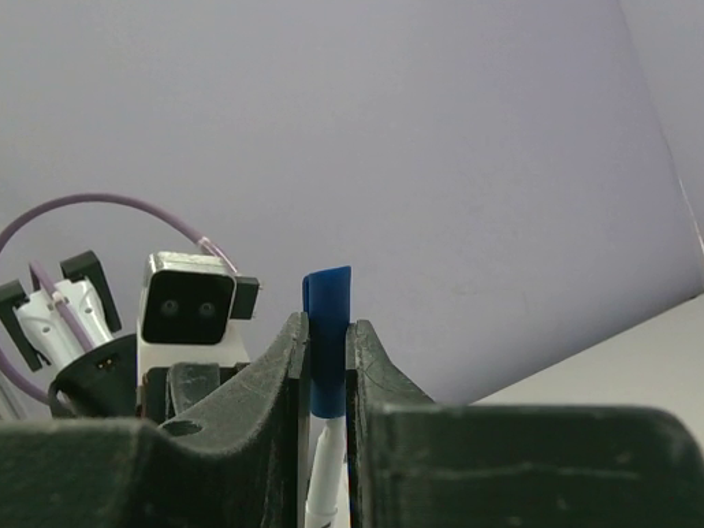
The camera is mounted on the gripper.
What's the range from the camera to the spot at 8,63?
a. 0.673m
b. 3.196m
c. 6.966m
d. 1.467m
a
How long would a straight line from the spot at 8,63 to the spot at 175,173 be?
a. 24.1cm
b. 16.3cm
a
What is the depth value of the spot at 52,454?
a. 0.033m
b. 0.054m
a
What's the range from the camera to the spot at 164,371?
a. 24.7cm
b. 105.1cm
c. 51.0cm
a
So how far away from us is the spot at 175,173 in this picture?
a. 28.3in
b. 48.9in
a
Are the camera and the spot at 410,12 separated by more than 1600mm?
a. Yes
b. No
b
